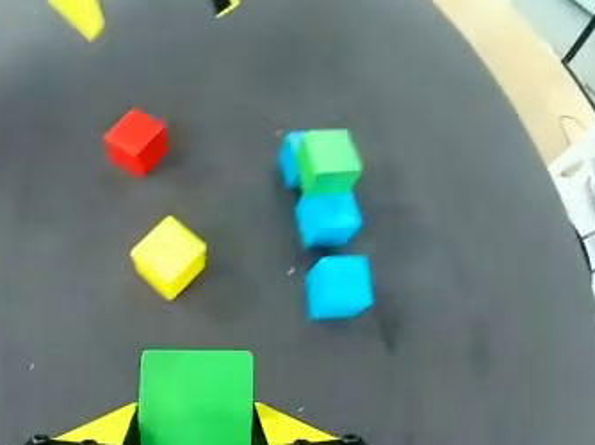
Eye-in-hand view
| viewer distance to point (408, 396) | 0.223 m |
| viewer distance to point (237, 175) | 0.266 m |
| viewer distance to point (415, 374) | 0.231 m |
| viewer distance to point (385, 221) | 0.279 m |
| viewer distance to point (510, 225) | 0.315 m |
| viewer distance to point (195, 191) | 0.252 m |
